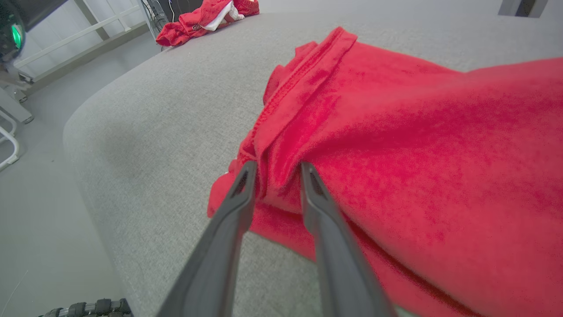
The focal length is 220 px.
Could you estimate how far point [131, 21] is from the camera in m? A rough figure will do. Tell me briefly.
Approximately 2.58 metres.
Could you estimate how far point [475, 56] is from the camera in m? A rough figure will do. Tell me briefly.
Approximately 0.19 metres.
Could you estimate how far point [252, 61] is from the camera in m? A rough figure will do. Tell me briefly.
Approximately 0.28 metres.
Could you estimate how far point [146, 302] is from the camera in m? A rough figure will do. Tell me briefly.
Approximately 0.12 metres.
